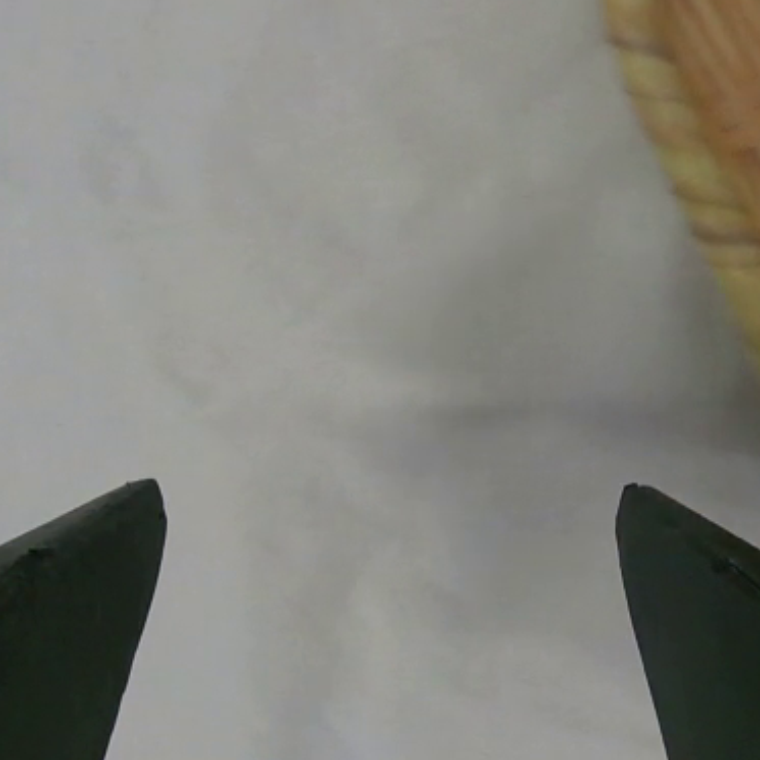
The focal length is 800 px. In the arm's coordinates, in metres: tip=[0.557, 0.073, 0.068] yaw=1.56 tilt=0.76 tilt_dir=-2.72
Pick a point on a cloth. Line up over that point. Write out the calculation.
Cloth: pixel (280, 219)
Spot straight below the gripper: (463, 447)
Error right in the image ~ -0.047 m
Error up in the image ~ 0.053 m
Image right, in the arm's axes = (cos(yaw), sin(yaw)) = (cos(1.56), sin(1.56)) = (0.011, 1.000)
Image up, in the arm's axes = (-sin(yaw), cos(yaw)) = (-1.000, 0.011)
Move = error right * image right + error up * image up = -0.047 * (0.011, 1.000) + 0.053 * (-1.000, 0.011) = (-0.054, -0.046) m
Goal = tip + move = (0.557, 0.073) + (-0.054, -0.046) = (0.503, 0.027) m
Length of the move = sqrt((-0.054)**2 + (-0.046)**2) = 0.071 m
Lined up to begin with (within 0.02 m)? 0.071 >= 0.02, so no
